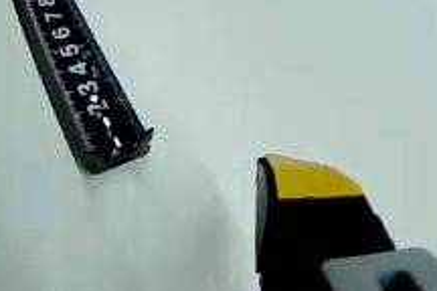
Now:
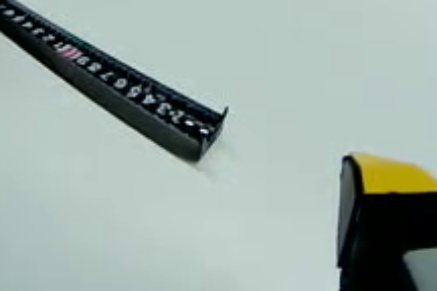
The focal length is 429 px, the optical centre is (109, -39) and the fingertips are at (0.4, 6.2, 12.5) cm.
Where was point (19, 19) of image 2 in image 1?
out of view
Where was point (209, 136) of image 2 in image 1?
[116, 153]
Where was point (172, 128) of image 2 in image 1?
[79, 122]
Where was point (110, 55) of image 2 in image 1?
out of view
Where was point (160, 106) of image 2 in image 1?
[87, 82]
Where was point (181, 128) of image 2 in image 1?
[89, 126]
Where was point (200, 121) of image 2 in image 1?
[118, 127]
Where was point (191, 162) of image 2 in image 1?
[87, 172]
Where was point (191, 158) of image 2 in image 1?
[87, 169]
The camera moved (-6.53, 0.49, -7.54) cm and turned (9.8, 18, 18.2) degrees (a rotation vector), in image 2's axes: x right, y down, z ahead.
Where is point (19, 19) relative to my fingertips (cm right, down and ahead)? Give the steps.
Same point in image 1: out of view, so can't triangulate
Depth by eye ≈ 28.6 cm
Right of the camera = (x − centre x) × depth ÷ focal length = (19 − 109) × 28.6 ÷ 429 = -6.0 cm
Down from the camera = (y − centre y) × depth ÷ focal length = (19 − (-39)) × 28.6 ÷ 429 = 3.9 cm
Offset = (right, down, depth) − fingertips = (-6.0, 3.9, 28.6) − (0.4, 6.2, 12.5) = (-6.4, -2.3, 16.1) cm
Would the fingertips close on that exact spot? no
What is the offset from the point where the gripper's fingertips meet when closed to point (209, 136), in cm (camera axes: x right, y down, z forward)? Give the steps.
Same point in image 1: (116, 153)
Lens distortion: large, but it has little effect on this depth
Without the rotation = (116, 153) rotated by (-9.8, -18, -18.2) degrees = (55, 263)
Parallax in x = 55 − 209 = -154 px
Pixels from centre = 55 − 109 = -54 px
Depth = (focal length × move right − pixels from centre × move ahead) ÷ parallax = (429 × (-6.53) − (-54) × (-7.54)) ÷ (-154) = (-2801.37 − 407.16) ÷ (-154) = -3208.53 ÷ (-154) = 20.8 cm
Right of the camera ≈ 5.2 cm
Down from the camera ≈ 9.2 cm
Offset = (right, down, depth) − fingertips = (5.2, 9.2, 20.8) − (0.4, 6.2, 12.5) = (4.8, 3.0, 8.3) cm
Would the fingertips close on that exact spot? no
